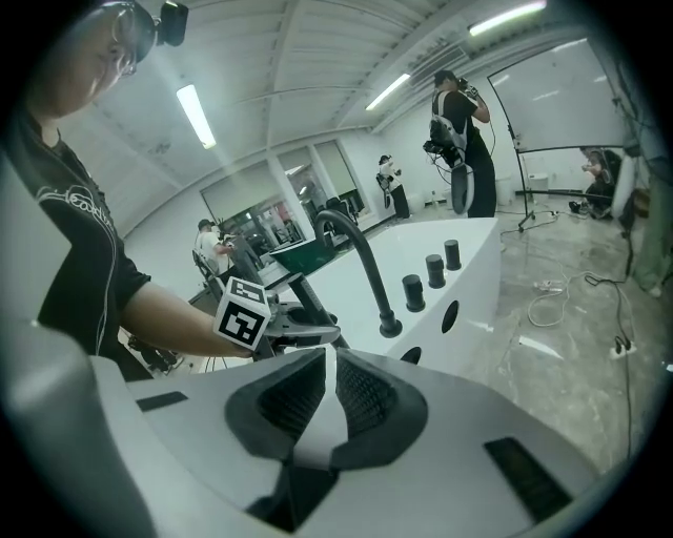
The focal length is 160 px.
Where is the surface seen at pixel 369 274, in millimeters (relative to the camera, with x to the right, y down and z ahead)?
(63, 8, 285)

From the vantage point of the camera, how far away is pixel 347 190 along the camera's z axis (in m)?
3.698

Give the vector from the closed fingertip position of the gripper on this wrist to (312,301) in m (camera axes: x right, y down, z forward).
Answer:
(-0.029, -0.004, 0.143)

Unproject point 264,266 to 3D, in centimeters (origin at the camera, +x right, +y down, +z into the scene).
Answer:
(-153.2, -8.4, 327.6)

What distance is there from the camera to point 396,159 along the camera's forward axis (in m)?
3.691

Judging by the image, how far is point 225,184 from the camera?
2592 millimetres

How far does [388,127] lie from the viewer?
3.257 m

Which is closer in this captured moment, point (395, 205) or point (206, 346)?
point (206, 346)

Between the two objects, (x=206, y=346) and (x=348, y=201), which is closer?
(x=206, y=346)

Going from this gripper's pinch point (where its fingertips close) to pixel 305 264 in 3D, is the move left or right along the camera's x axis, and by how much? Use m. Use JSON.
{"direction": "left", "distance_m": 0.543}

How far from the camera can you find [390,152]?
3.725 metres

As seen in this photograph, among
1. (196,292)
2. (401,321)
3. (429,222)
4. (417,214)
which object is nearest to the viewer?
(401,321)

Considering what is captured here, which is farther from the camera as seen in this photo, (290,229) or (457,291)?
(290,229)

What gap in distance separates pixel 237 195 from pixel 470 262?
3.672m

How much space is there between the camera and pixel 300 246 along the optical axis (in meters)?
2.760

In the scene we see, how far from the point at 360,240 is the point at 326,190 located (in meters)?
3.726

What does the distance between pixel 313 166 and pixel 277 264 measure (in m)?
2.405

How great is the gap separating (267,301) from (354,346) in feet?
0.779

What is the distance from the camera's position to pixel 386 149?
148.58 inches

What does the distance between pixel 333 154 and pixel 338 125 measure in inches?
27.68

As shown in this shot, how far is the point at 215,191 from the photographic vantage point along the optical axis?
8.300ft

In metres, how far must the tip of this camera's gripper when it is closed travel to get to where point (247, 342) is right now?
0.149

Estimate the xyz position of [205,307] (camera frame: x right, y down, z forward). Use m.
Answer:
(-2.247, 0.645, 2.272)

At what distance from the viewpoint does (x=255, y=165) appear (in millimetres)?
2756

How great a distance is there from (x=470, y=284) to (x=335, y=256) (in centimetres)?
281.7

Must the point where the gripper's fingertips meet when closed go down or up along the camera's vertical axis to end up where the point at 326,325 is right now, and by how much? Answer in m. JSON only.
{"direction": "down", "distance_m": 0.039}

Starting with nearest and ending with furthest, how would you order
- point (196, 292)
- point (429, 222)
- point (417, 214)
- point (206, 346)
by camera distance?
point (206, 346) → point (429, 222) → point (196, 292) → point (417, 214)
